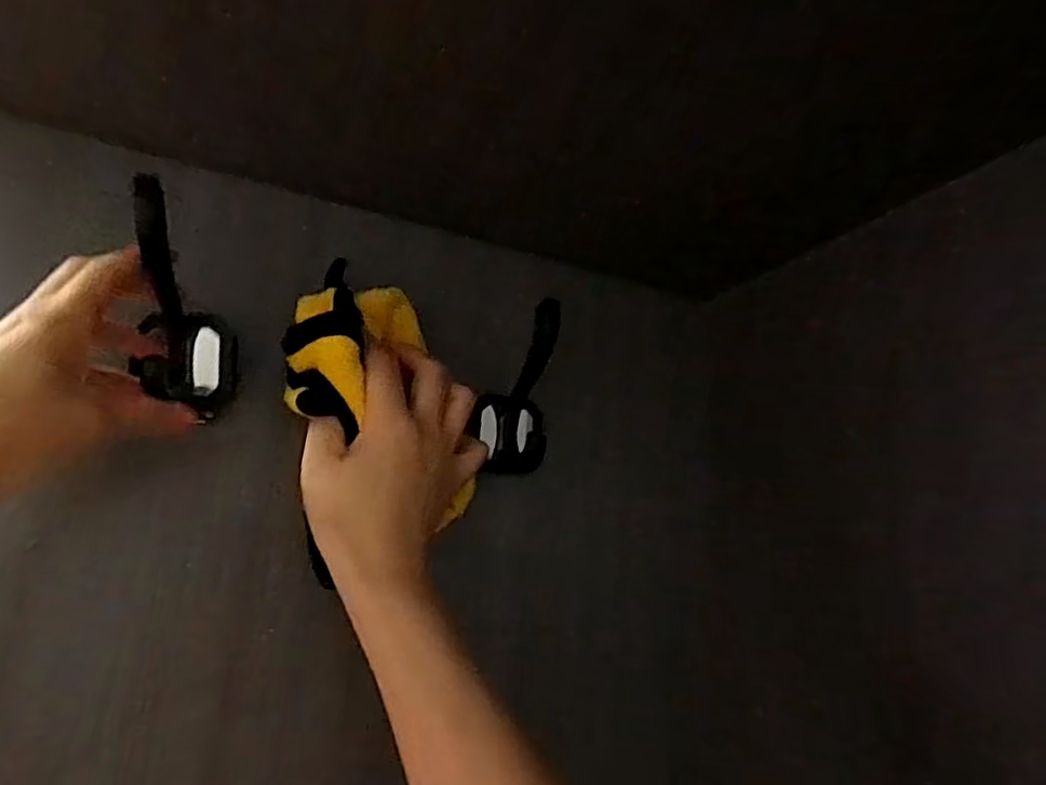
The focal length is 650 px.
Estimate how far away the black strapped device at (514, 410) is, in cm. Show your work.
Edges: (543, 298), (523, 476)
Actual size ≈ 12.3 cm
Size in pixels = sqrt((543 - 523)^2 + (476 - 298)^2) = 179 px
Depth = focal length * actual size / size in pixels = 650 * 12.3 / 179 = 44.7 cm
